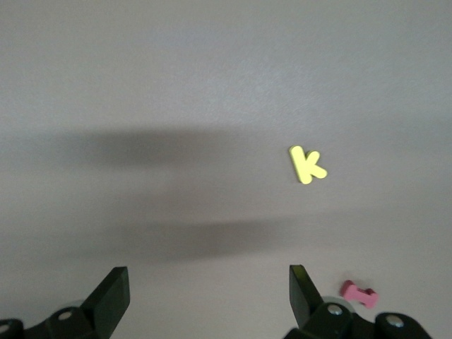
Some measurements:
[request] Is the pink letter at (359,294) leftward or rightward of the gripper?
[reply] Right.
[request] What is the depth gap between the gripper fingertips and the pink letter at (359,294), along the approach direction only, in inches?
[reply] Roughly 3.1 in.
